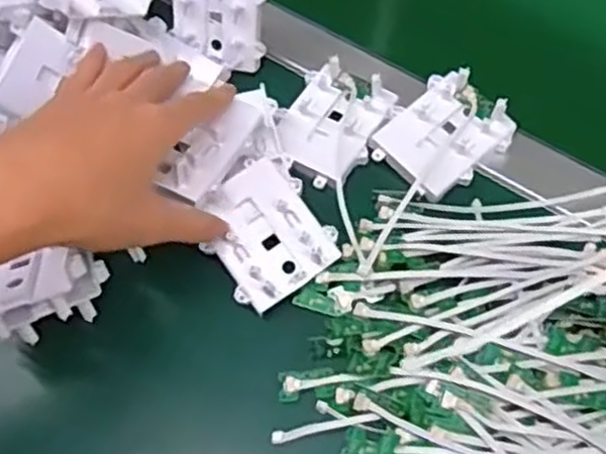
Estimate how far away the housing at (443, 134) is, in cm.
49.3
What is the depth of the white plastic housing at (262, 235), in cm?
44.4
